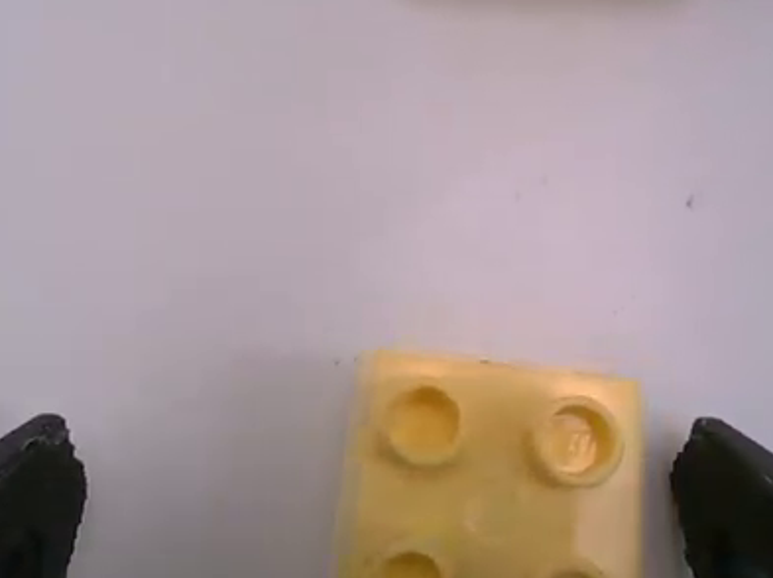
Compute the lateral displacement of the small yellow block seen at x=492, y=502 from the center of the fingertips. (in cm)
It comes to 1.3 cm right.
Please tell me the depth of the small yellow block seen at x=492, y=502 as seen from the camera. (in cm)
Close to 8.3 cm.
